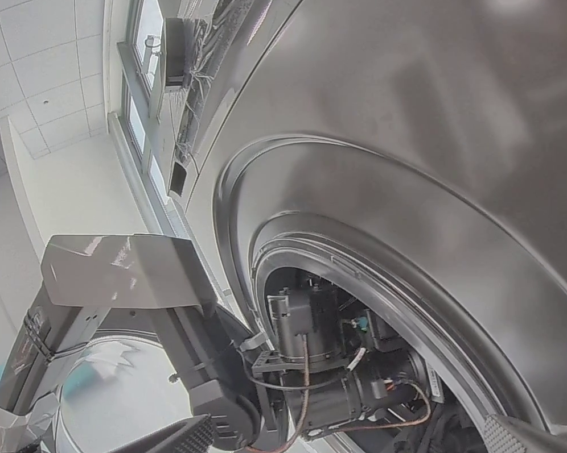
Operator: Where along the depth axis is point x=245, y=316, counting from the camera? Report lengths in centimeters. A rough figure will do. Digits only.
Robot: 42
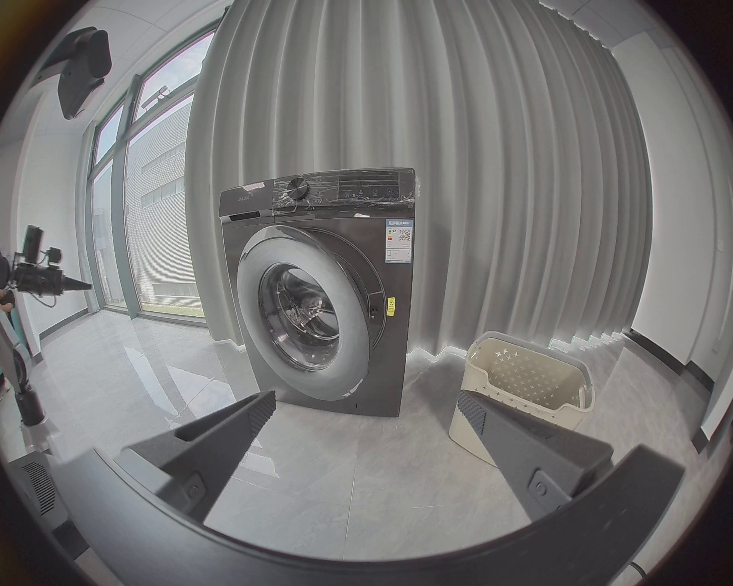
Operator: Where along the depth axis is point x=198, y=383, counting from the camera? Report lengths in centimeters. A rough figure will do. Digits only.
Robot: 78
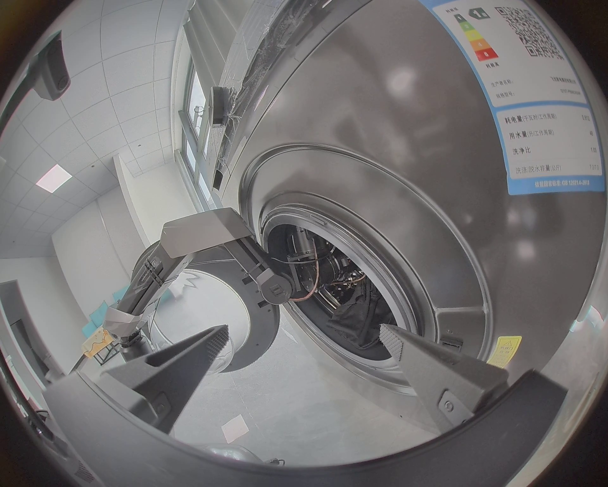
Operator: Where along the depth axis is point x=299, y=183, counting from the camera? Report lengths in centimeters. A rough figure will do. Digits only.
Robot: 16
